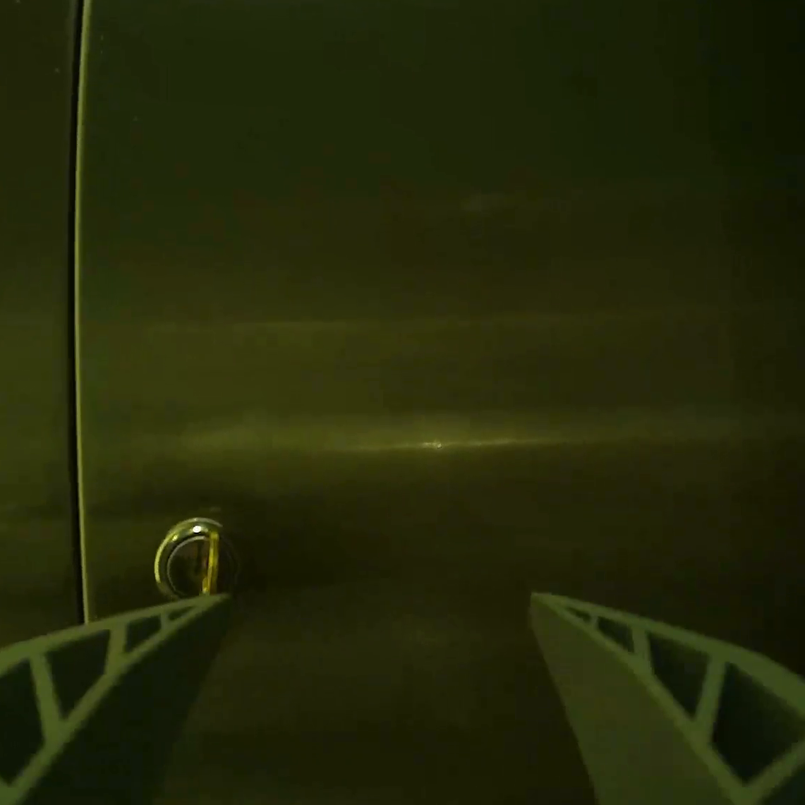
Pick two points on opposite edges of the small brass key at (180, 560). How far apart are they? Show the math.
Actual size ~ 1.8 cm
Opposite edges: (153, 565), (230, 551)
Apparent size = sqrt((230 - 153)**2 + (565 - 551)**2) = 78 px
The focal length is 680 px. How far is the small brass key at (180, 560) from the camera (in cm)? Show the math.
Distance = focal length * actual size / apparent size = 680 * 1.8 / 78 = 15.7 cm
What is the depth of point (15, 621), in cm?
14.8
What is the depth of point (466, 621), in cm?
18.2
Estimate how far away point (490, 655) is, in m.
0.184
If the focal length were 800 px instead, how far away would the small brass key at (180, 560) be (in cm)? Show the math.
Distance = focal length * actual size / apparent size = 800 * 1.8 / 78 = 18.5 cm
